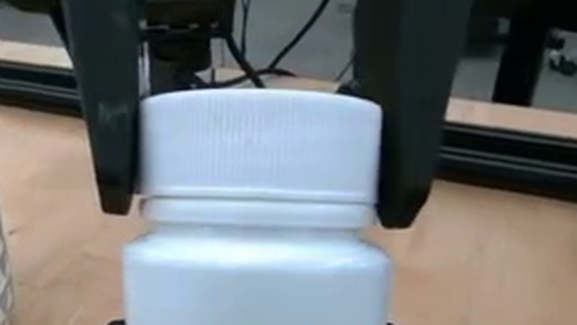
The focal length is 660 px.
Looking through the camera, the point at (107, 172) is about 88 mm away.
The camera depth at the point at (158, 309) is 82 mm.
Along the camera's viewing axis, the point at (555, 196) is 528 mm out.
Relative to the camera, the point at (128, 231) sits at a depth of 453 mm.
Measured from the camera, the point at (547, 247) is 468 mm away.
Measured in 3D, the distance from the point at (107, 172) to the point at (555, 196) is 493 mm.
The point at (158, 53) is at a depth of 588 mm.
Seen from the camera, the point at (557, 301) lies at a depth of 413 mm.
